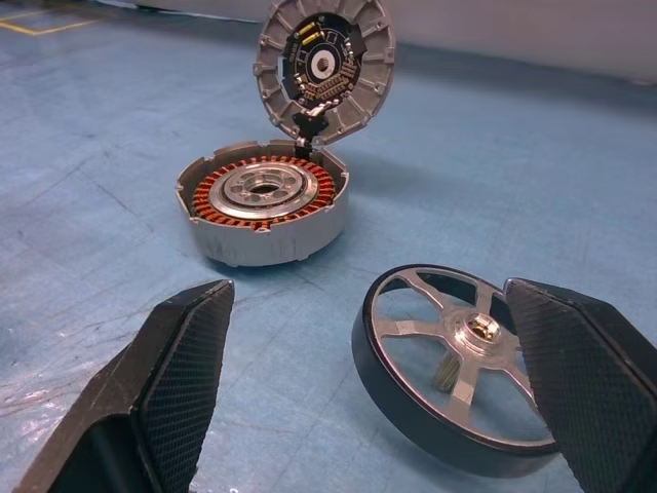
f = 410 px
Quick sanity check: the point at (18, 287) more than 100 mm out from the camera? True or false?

True.

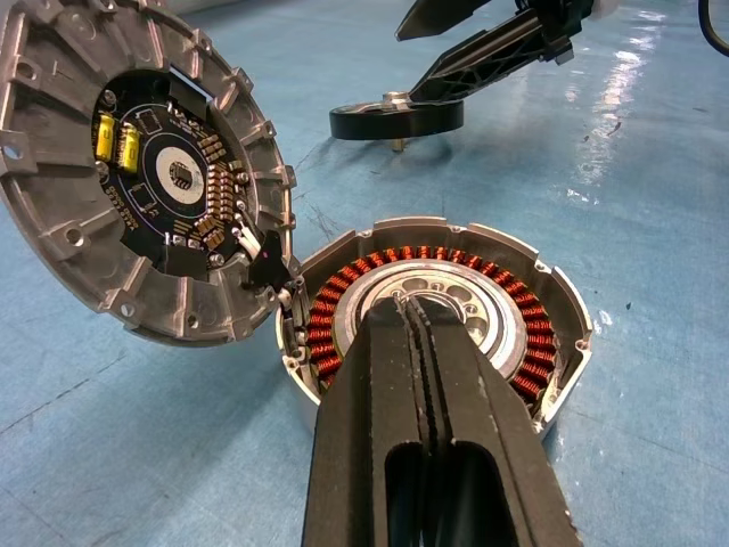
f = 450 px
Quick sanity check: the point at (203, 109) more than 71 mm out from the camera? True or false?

True.

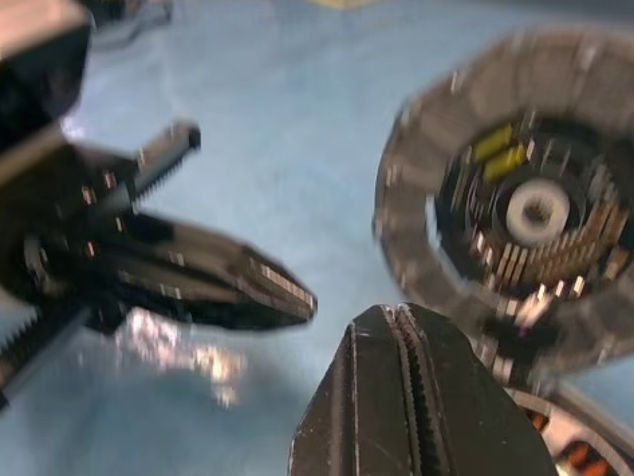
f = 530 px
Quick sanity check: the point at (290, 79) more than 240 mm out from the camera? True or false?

True.

